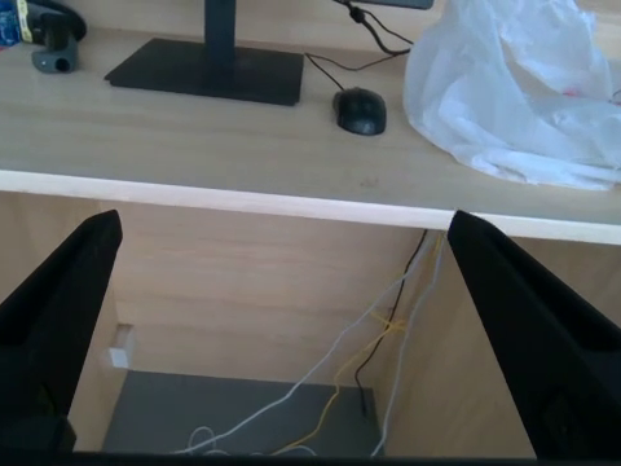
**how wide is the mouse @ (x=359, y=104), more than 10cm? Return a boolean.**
False

